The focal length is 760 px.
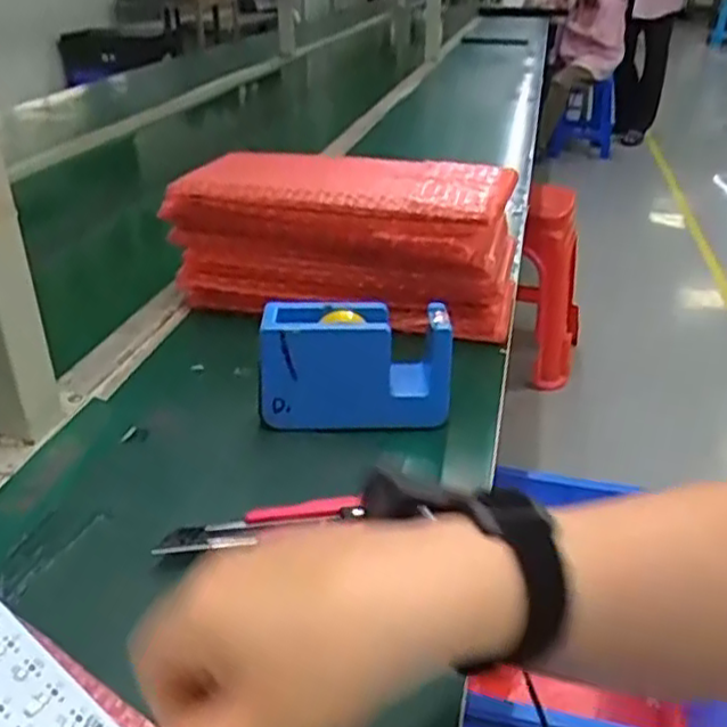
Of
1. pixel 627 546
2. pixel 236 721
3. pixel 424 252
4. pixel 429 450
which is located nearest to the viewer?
pixel 236 721

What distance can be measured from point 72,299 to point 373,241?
0.268 metres

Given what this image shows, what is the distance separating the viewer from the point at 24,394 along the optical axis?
1.627ft

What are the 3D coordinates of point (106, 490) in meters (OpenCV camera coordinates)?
(-0.158, 0.078, 0.467)

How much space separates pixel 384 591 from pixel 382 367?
264 millimetres

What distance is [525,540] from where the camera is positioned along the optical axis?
0.926 ft

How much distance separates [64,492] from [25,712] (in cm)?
17.4

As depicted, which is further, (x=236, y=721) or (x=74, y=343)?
(x=74, y=343)

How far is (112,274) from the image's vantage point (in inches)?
25.98

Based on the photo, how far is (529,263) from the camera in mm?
2081

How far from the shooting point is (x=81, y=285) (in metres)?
0.658

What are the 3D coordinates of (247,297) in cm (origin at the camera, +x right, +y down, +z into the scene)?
(-10.3, -5.8, 67.4)

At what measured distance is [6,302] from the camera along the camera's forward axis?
1.544 feet

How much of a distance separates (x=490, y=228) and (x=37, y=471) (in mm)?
364

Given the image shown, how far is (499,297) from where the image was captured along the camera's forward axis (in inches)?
24.64

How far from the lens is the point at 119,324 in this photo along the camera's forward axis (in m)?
0.676

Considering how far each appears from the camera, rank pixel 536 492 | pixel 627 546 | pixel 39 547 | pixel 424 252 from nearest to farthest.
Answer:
pixel 627 546
pixel 39 547
pixel 424 252
pixel 536 492

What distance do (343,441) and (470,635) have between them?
0.887 ft

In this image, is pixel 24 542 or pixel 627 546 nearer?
pixel 627 546

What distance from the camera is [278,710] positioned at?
245 mm

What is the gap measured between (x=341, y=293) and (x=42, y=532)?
317mm

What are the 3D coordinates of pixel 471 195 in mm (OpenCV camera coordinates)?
(84, -130, 589)
